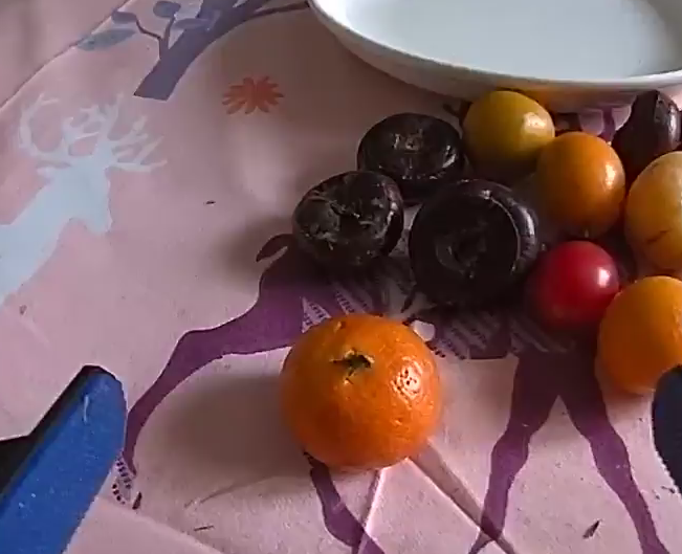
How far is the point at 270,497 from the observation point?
17.8 cm

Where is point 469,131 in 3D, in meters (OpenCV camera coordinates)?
(0.051, -0.057, 0.245)

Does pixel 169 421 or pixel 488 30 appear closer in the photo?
pixel 169 421

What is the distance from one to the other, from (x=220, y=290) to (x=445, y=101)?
14.6cm

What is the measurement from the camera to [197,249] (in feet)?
0.823

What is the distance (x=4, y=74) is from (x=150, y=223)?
7.60 inches

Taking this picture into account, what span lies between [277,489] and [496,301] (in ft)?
0.321

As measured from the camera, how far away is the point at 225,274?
240 millimetres

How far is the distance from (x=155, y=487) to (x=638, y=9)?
0.372m

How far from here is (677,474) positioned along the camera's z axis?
10.0 cm

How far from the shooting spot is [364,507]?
0.570 ft

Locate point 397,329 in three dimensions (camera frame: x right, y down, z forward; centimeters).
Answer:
(1.5, 1.4, 17.6)

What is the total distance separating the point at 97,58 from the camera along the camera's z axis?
367 millimetres

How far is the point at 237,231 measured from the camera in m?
0.256

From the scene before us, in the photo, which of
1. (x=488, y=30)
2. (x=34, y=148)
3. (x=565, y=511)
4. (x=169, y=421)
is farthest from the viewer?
(x=488, y=30)

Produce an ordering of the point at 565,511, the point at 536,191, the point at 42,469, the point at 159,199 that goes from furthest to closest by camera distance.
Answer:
1. the point at 159,199
2. the point at 536,191
3. the point at 565,511
4. the point at 42,469

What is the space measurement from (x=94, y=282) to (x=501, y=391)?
157mm

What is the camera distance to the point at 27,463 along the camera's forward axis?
3.24 inches

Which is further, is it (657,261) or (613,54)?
(613,54)

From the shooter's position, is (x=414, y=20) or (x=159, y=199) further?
(x=414, y=20)

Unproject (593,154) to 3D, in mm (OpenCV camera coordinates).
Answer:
(92, -44, 220)

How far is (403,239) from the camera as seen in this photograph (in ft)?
0.803

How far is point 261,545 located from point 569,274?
0.123 m
